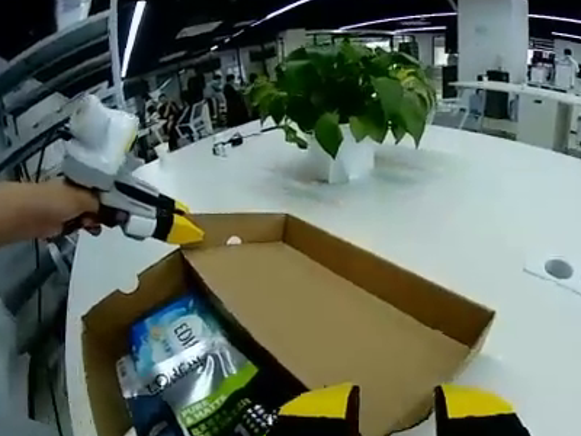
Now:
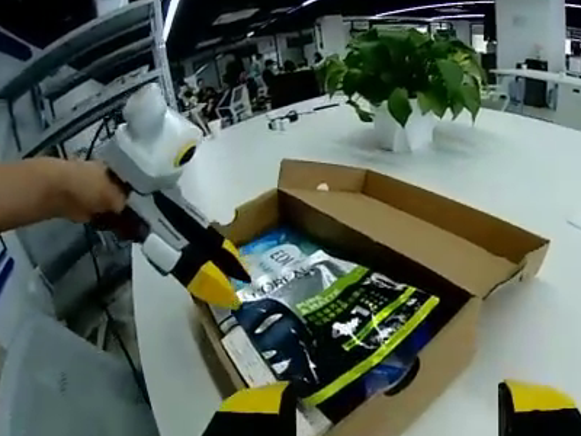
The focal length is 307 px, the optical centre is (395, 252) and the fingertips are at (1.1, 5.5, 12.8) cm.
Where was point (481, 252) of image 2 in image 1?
[413, 324]
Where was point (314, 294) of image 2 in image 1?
[202, 397]
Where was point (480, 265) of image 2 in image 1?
[414, 349]
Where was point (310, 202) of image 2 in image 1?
[205, 272]
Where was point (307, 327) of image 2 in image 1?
out of view
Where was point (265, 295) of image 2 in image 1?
[157, 391]
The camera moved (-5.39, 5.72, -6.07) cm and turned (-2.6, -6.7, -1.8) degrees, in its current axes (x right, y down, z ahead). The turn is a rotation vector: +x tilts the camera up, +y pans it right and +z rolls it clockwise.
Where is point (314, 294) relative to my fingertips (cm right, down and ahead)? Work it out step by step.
In image 1: (202, 397)
Lens distortion: too large to triangulate
Depth by eye ≈ 25.1 cm
Right of the camera ≈ -6.8 cm
Down from the camera ≈ 3.6 cm
From the fingertips = (right, down, depth) - fingertips = (-6.8, 3.6, 25.1) - (1.1, 5.5, 12.8) = (-7.9, -1.9, 12.3) cm
If I closed now, would that point be between the fingertips? no
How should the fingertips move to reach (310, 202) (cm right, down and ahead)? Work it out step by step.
In image 1: (205, 272)
Lens distortion: too large to triangulate
Depth by eye ≈ 33.0 cm
Right of the camera ≈ -9.5 cm
Down from the camera ≈ -5.5 cm
From the fingertips = (right, down, depth) - fingertips = (-9.5, -5.5, 33.0) - (1.1, 5.5, 12.8) = (-10.6, -11.0, 20.2) cm
If I closed now, would that point be between the fingertips? no
